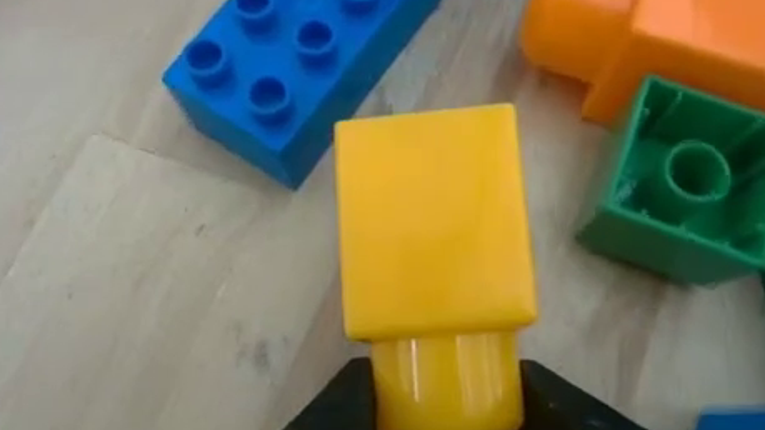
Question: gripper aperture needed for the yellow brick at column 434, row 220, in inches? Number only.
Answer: 1.3

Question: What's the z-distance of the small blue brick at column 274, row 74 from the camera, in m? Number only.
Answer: 0.108

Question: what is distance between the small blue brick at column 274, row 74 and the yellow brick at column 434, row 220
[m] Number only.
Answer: 0.047

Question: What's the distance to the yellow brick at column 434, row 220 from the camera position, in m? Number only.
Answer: 0.092

